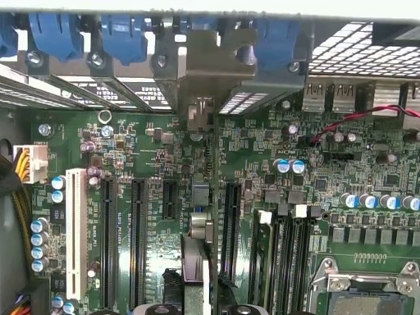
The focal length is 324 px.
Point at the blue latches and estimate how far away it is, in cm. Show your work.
Location: (52, 32)
Edges: (32, 37), (82, 37)
Size in the image = 82 − 32 = 50 px
Real size ≈ 1.4 cm
Depth = focal length × real size / size in the image = 324 × 1.4 / 50 = 9.1 cm
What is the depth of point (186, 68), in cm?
10.1
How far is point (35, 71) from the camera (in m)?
0.104
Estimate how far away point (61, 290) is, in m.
0.222
